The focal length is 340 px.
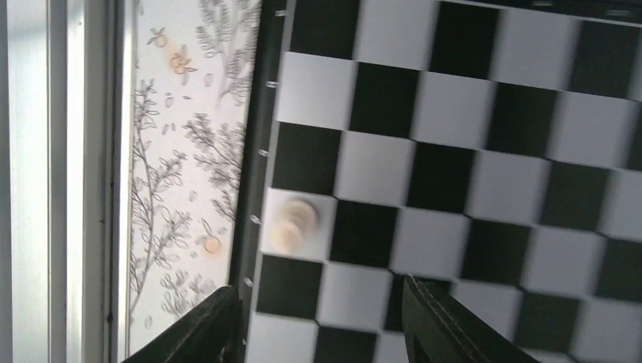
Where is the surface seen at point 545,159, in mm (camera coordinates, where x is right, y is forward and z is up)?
(105, 156, 10)

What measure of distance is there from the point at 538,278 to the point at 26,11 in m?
0.283

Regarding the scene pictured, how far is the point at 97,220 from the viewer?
18.6cm

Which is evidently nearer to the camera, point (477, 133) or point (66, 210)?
point (477, 133)

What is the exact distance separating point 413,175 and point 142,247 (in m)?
0.147

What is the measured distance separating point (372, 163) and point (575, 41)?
10.6 cm

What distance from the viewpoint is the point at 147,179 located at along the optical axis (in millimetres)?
179

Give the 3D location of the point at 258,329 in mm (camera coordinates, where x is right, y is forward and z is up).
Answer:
(-31, 168, -74)

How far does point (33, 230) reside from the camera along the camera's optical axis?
0.180m

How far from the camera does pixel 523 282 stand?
162 mm

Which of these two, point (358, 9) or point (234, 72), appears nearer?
point (358, 9)

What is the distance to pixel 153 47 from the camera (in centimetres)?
17.2

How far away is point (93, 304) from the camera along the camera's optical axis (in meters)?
0.190

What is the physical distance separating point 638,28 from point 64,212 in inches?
11.52

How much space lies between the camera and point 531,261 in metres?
0.161

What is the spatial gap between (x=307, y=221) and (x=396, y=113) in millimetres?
65

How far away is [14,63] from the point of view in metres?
0.171

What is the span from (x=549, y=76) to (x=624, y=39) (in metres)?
0.036

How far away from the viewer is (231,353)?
0.086 metres

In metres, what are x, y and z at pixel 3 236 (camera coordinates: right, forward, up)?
(-0.170, 0.181, -0.029)

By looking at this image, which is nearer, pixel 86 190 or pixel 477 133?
pixel 477 133
